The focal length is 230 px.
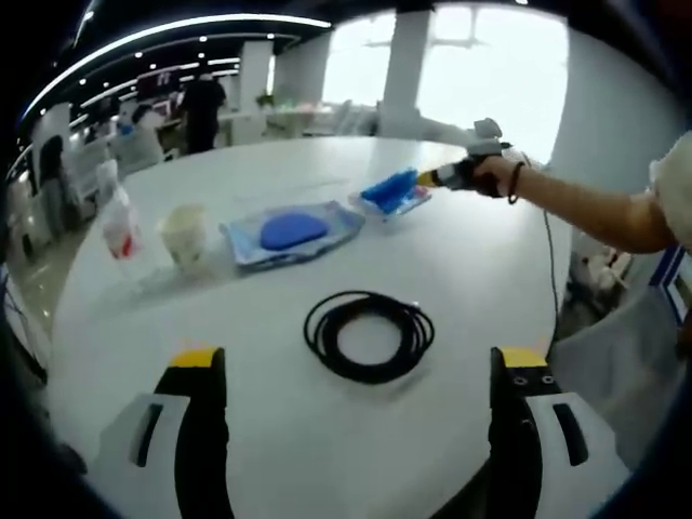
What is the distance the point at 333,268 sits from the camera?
11.82 inches

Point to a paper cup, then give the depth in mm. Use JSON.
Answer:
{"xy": [182, 236], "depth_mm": 204}

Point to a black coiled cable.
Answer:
[369,334]

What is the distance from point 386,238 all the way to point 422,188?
0.452 ft

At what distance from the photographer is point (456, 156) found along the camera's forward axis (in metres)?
1.24

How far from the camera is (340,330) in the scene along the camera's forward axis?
225 millimetres

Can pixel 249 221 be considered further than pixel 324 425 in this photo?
Yes

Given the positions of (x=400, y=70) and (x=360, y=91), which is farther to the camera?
(x=360, y=91)

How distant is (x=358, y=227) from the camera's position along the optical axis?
1.218 feet

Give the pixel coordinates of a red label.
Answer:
(125,247)

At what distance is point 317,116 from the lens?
108.41 inches

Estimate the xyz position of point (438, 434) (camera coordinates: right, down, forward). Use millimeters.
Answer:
(72, 156, 144)

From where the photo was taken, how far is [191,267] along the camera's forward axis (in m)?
0.23

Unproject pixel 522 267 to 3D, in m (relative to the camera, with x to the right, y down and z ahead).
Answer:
(0.326, 0.027, 0.362)

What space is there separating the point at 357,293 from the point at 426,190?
0.27 meters

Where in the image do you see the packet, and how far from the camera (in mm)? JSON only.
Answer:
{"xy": [391, 193], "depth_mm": 400}

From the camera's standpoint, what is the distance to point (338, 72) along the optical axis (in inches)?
125.68

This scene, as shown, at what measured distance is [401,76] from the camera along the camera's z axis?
2.31m

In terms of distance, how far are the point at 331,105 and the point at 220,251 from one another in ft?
11.91

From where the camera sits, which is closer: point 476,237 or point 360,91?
point 476,237

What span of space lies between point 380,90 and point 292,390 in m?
3.65
